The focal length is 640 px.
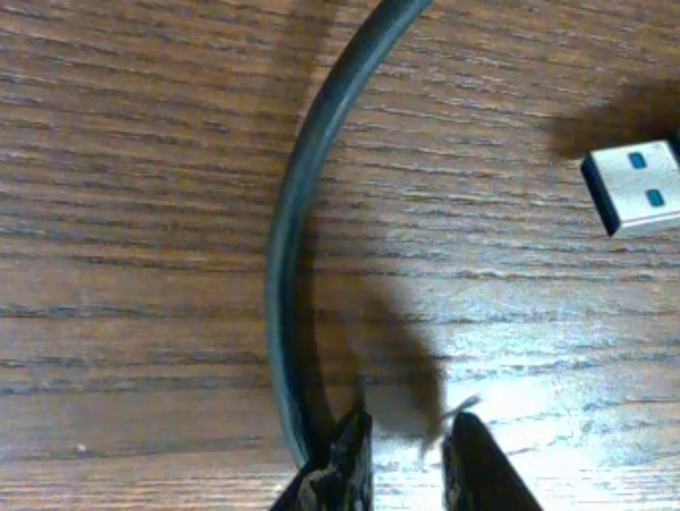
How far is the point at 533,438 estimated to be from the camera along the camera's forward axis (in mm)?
106

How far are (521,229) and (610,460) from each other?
0.167 feet

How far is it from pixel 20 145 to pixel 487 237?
2.35 inches

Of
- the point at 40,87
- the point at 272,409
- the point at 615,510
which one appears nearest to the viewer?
the point at 40,87

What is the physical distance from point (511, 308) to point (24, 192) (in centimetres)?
6.6

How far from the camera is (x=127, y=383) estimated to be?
89 mm

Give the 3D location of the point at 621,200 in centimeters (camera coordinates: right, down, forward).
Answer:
(3.8, -0.7, 8.2)

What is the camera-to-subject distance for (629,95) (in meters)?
0.086

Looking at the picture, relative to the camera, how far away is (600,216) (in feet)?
0.280

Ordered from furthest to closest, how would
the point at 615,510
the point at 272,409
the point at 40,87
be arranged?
the point at 615,510
the point at 272,409
the point at 40,87

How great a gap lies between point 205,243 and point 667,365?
0.261ft

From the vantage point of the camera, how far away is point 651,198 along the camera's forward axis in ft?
0.267

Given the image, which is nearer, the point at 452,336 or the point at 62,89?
the point at 62,89

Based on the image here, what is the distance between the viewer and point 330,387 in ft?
0.312

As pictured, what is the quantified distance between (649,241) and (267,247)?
59 mm

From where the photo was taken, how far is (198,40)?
75mm

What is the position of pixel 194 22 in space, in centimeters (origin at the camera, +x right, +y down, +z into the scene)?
(-1.6, -2.6, 7.4)

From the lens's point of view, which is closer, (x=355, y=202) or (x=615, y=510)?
(x=355, y=202)

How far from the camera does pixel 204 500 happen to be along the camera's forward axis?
99 mm

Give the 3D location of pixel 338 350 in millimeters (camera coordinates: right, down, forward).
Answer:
(0, 13, 93)

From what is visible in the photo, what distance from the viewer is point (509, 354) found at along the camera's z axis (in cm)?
9.9

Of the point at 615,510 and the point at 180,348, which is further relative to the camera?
the point at 615,510

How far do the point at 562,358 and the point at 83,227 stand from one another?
7.2cm
